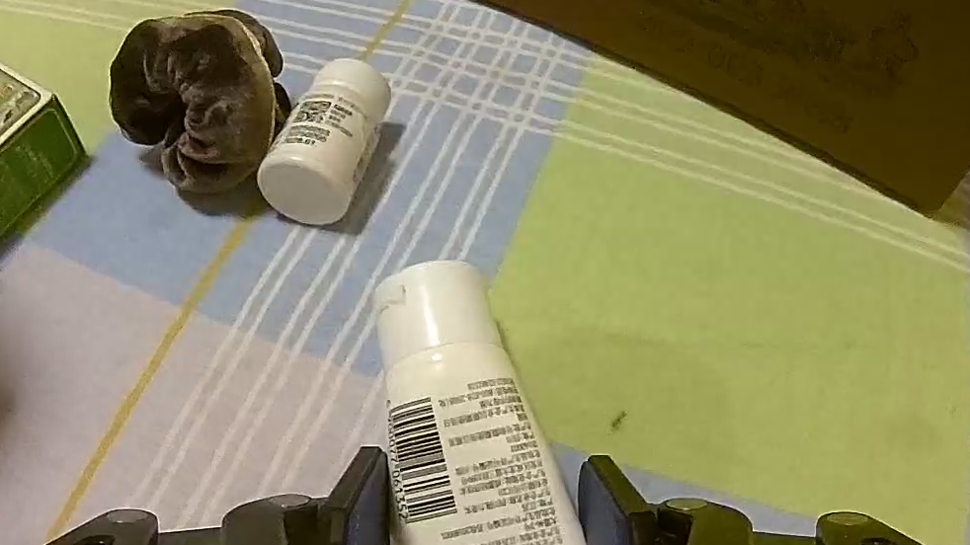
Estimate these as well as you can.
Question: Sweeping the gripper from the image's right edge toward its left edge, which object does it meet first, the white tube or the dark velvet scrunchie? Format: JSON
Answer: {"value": "the white tube"}

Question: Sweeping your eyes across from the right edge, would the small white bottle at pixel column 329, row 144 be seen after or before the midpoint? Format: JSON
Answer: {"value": "after"}

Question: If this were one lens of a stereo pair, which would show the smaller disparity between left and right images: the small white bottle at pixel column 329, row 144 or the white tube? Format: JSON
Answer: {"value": "the small white bottle"}

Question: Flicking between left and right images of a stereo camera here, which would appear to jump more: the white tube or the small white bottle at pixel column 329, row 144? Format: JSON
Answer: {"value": "the white tube"}

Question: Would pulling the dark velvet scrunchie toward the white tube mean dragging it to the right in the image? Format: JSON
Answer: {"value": "yes"}

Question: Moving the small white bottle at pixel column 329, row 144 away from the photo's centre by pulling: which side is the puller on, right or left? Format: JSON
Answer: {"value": "left"}

